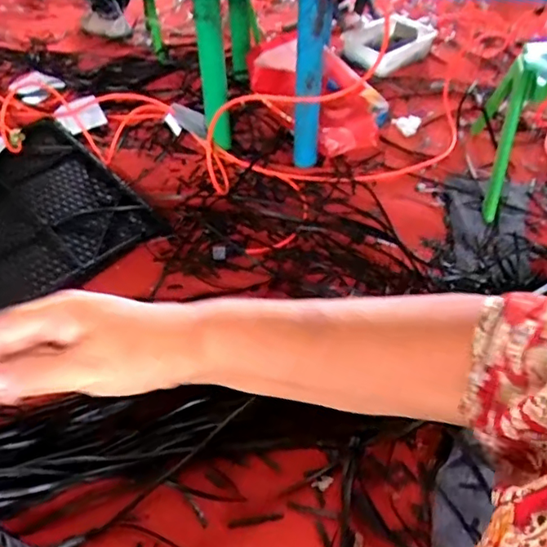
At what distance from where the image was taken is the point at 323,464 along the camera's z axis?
845 mm

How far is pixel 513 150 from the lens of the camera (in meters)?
1.349

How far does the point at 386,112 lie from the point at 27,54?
1174mm

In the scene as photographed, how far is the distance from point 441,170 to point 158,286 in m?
0.708

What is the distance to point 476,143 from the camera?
4.410 ft

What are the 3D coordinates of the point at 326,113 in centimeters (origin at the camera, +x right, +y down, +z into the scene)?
(13.0, -38.9, 131.8)

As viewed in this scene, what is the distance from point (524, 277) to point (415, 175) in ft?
1.178

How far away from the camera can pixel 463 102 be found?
1414 mm

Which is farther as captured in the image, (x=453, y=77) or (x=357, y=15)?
(x=357, y=15)

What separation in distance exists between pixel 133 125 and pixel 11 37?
2.400 ft

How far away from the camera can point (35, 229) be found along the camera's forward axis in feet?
3.888

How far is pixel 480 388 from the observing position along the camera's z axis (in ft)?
1.102

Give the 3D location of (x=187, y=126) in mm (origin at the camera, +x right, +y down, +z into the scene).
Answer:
(-207, -352, 1299)

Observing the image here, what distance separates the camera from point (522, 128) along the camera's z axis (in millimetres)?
1408

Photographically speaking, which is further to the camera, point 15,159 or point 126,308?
point 15,159

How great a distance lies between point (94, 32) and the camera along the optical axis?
181.1 cm

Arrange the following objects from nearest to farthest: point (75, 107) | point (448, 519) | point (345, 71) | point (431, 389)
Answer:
1. point (431, 389)
2. point (448, 519)
3. point (345, 71)
4. point (75, 107)

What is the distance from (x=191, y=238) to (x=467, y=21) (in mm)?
1092

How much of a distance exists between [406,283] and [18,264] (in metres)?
0.804

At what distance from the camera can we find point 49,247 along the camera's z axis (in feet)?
3.770

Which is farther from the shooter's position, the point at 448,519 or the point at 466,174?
the point at 466,174

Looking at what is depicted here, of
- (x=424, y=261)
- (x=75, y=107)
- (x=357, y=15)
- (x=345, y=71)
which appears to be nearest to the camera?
(x=424, y=261)

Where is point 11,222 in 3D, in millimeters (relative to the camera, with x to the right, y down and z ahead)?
(-582, -113, 1200)
